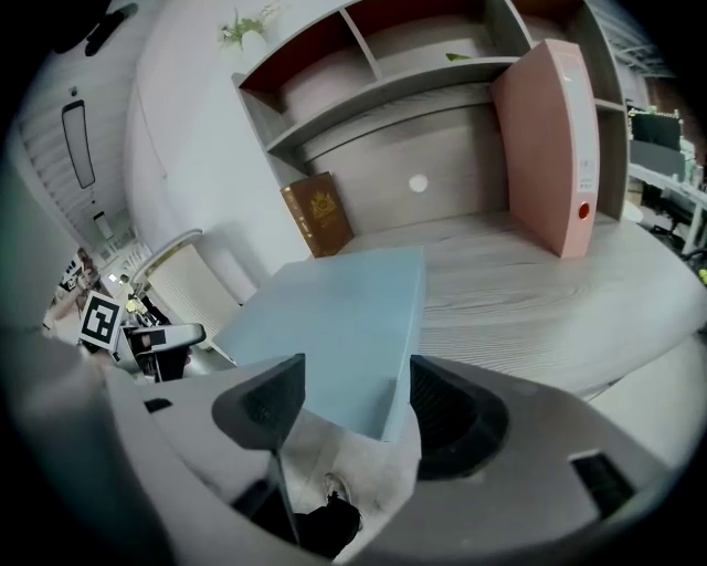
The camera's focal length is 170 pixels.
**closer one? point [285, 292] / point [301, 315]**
Point [301, 315].

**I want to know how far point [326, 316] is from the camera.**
About 15.9 centimeters.

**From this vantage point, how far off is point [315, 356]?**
About 14.9 centimeters.

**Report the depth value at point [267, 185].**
About 53.8 centimeters.

